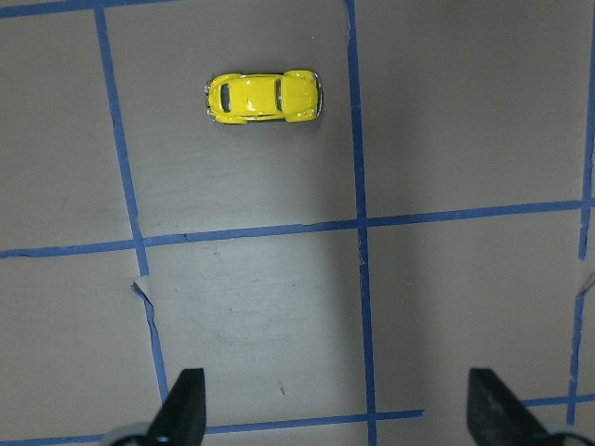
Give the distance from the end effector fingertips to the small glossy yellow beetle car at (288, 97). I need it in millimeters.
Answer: 305 millimeters
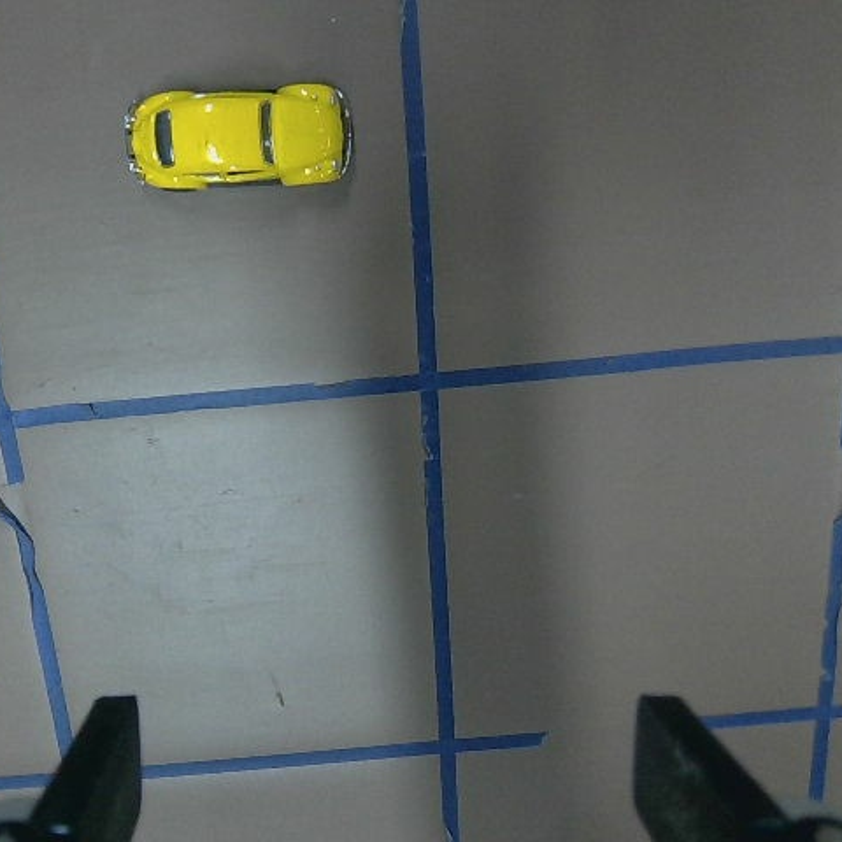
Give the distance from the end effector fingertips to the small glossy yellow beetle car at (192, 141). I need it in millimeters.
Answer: 313 millimeters
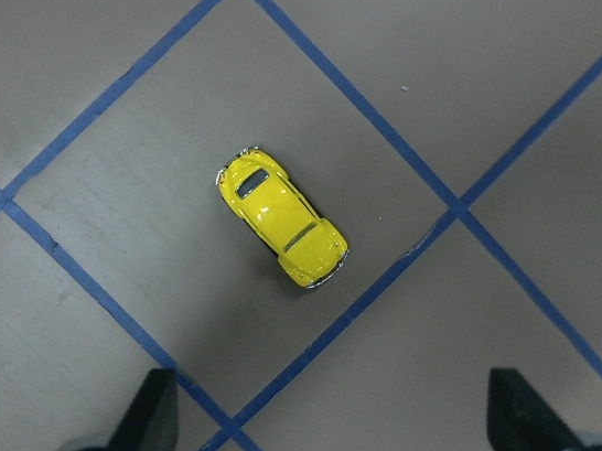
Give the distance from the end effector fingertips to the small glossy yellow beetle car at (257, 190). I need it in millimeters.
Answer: 205 millimeters
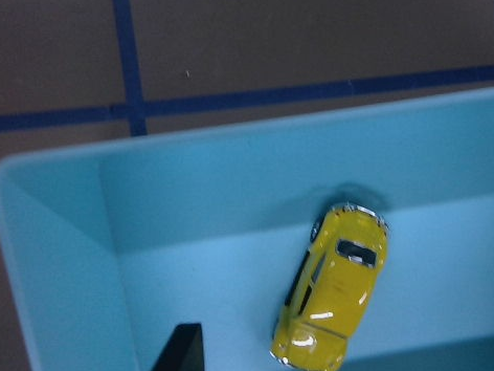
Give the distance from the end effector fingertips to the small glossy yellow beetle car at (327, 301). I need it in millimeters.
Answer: 144 millimeters
